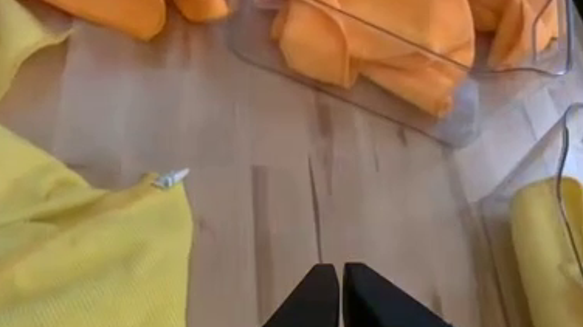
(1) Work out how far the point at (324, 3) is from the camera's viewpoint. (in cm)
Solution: 38 centimeters
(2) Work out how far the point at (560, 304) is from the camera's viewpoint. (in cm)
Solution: 31 centimeters
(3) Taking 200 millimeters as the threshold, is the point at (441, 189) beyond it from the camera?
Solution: Yes
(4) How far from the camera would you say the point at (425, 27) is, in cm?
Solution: 40 centimeters
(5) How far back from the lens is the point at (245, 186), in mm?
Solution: 352 millimeters
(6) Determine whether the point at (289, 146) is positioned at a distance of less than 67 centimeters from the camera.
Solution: Yes
